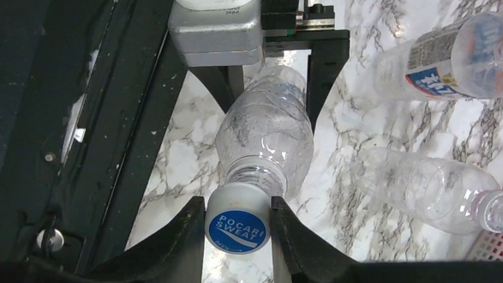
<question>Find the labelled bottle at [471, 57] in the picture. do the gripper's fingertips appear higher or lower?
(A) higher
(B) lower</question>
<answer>B</answer>
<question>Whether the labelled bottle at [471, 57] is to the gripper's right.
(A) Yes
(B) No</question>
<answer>A</answer>
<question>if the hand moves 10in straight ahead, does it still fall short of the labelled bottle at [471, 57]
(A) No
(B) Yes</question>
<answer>A</answer>
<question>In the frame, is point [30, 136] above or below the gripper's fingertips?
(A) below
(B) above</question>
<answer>B</answer>
